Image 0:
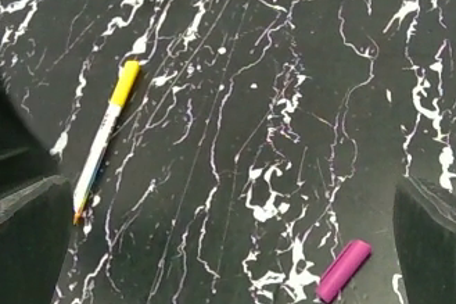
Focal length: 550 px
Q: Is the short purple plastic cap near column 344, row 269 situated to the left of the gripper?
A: no
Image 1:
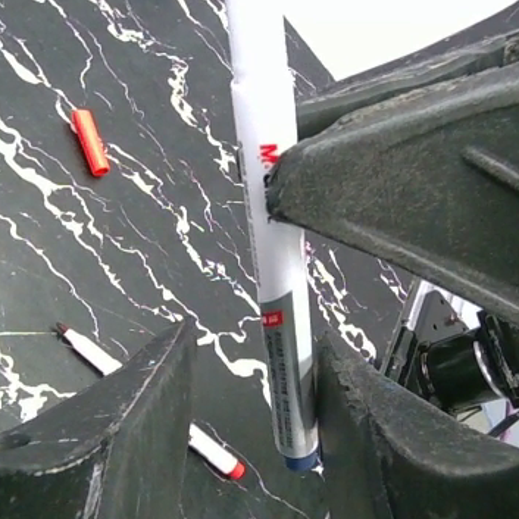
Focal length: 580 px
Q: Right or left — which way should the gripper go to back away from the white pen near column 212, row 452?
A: right
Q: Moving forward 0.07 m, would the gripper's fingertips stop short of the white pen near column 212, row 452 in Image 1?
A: no
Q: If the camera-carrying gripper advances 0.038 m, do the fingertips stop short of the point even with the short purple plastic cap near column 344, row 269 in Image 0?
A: yes
